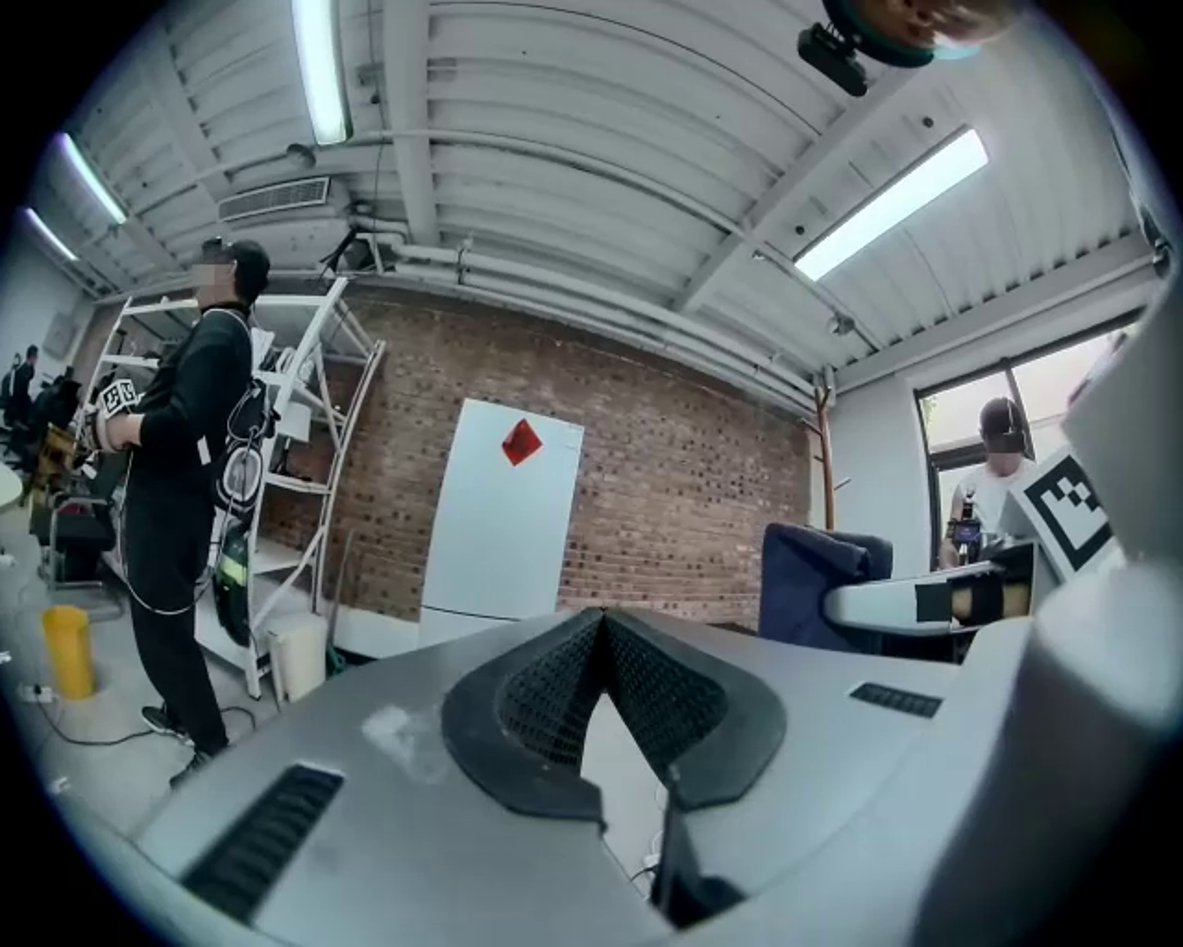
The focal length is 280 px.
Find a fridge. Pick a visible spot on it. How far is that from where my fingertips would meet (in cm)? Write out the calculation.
Where the fingertips would meet: at (617, 601), depth: about 11.0 cm
Fridge: at (494, 520), depth: about 104.0 cm
Forward = object depth - fingertip depth = 104.0 - 11.0 = 93.0 cm
Right of the fingertips: about -41.2 cm
Down from the fingertips: about 13.4 cm
Total distance = sqrt(forward^2 + right^2 + down^2) = sqrt(93.0^2 + (-41.2)^2 + 13.4^2) = 102.6 cm
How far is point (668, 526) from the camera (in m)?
1.963
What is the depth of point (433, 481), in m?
1.539
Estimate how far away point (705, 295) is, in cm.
166.4
